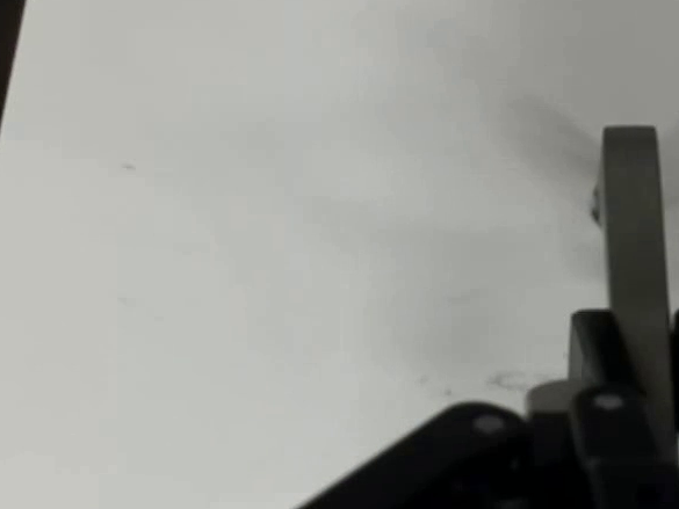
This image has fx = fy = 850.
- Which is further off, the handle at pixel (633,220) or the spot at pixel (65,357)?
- The spot at pixel (65,357)
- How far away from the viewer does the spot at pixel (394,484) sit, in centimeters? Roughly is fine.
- Roughly 11 centimeters
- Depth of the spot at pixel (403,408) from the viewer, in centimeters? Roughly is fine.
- Roughly 20 centimeters
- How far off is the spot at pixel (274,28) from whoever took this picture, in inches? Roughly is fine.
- Roughly 9 inches
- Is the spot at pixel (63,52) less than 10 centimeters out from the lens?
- Nope
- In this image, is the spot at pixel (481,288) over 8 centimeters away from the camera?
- Yep
